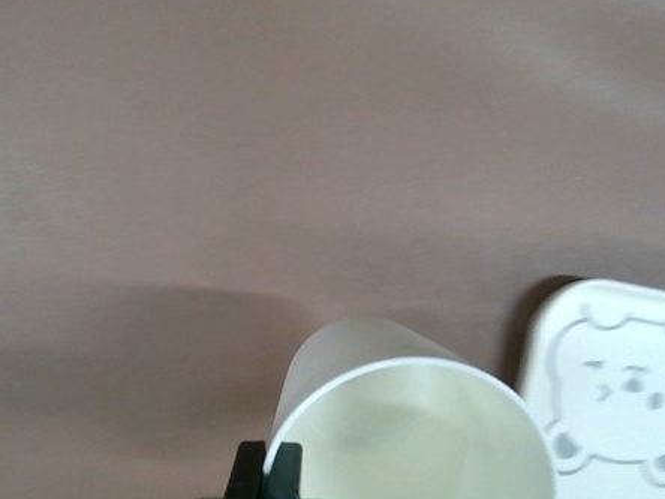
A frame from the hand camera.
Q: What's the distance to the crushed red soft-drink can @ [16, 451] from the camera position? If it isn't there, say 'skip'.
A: skip
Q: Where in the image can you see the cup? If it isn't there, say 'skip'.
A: [420, 436]
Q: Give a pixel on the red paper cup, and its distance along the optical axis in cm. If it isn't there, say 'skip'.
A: skip
